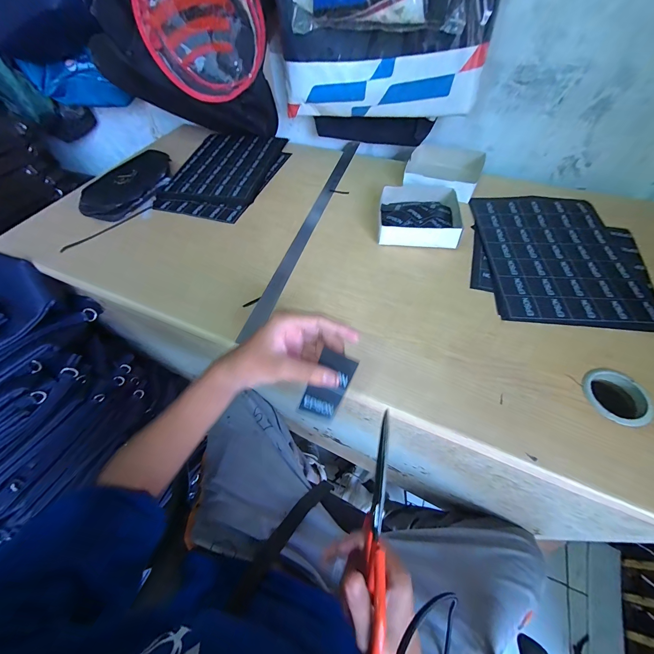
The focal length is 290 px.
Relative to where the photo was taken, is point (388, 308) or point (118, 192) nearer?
point (388, 308)

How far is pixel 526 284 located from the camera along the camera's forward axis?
44.3 cm

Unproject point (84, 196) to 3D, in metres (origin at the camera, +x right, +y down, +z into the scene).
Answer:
(-0.501, -0.269, 0.604)

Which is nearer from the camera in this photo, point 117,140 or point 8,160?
point 8,160

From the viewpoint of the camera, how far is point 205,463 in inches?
22.06

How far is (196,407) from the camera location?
0.322m

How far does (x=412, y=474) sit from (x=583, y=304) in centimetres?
45.6

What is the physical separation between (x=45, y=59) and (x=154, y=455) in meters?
1.024

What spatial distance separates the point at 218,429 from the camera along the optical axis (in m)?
0.590

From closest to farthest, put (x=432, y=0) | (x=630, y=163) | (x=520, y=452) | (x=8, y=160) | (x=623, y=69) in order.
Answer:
(x=520, y=452), (x=432, y=0), (x=623, y=69), (x=630, y=163), (x=8, y=160)

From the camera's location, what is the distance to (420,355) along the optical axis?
0.390 meters

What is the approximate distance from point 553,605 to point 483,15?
4.240 feet

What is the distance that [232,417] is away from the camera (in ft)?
1.998

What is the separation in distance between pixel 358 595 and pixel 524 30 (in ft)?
2.760

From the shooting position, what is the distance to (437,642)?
393 millimetres

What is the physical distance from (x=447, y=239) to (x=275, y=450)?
1.675 ft

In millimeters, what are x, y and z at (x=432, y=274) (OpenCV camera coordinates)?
(168, -84, 468)

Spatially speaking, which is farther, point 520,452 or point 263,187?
point 263,187

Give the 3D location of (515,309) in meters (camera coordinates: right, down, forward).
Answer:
(0.268, -0.024, 0.417)

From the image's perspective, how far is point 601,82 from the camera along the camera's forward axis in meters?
0.519

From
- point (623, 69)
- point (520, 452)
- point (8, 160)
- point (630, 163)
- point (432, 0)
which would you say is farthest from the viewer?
point (8, 160)

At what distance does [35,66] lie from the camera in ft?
2.399

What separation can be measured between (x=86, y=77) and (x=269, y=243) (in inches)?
28.44
